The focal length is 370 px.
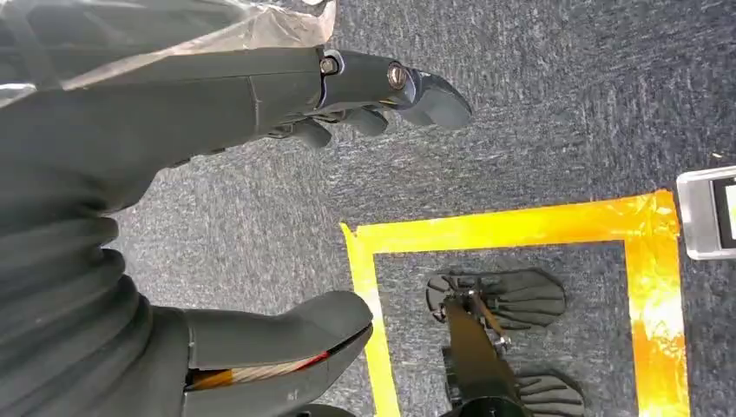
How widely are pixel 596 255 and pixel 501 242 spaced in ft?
0.467

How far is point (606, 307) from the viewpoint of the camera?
0.566 meters

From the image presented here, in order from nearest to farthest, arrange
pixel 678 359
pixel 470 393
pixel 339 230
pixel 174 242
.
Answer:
1. pixel 470 393
2. pixel 678 359
3. pixel 339 230
4. pixel 174 242

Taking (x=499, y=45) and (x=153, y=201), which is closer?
(x=499, y=45)

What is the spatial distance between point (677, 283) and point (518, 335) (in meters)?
0.243

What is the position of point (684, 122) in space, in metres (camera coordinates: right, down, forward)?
(0.410, -0.117, 0.486)

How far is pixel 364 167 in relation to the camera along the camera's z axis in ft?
2.483

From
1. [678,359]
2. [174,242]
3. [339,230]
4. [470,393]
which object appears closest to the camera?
[470,393]

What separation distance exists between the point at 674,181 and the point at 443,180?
1.093 ft

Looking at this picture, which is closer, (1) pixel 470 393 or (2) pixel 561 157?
(1) pixel 470 393

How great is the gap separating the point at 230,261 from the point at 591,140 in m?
0.912

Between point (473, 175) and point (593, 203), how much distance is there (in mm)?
187

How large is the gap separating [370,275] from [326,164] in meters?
0.257

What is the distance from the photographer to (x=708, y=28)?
463mm

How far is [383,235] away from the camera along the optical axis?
2.487 feet

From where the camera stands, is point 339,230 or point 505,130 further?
point 339,230

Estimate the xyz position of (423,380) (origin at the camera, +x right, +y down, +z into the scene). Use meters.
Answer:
(0.102, 0.352, 0.766)

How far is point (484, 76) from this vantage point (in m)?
0.605

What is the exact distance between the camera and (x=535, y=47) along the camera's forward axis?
1.837 feet

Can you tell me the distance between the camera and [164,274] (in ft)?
4.045

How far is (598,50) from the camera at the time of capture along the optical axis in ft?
1.709

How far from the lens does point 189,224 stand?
1.118 metres

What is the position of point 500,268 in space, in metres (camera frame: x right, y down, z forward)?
(0.217, 0.099, 0.640)
